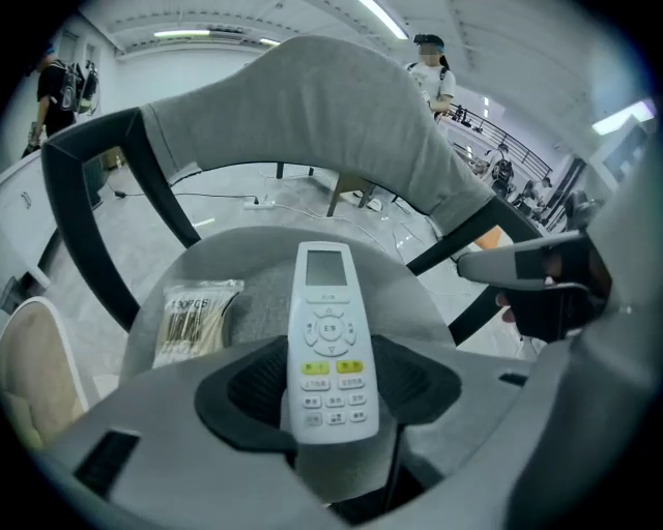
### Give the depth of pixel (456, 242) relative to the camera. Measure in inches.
9.0 in.

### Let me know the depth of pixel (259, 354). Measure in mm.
64 mm.

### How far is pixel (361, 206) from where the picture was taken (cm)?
136.2 cm.

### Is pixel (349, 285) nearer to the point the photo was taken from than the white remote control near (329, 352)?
No.

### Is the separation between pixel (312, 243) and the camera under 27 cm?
Yes.

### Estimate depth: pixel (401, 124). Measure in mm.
220 mm.

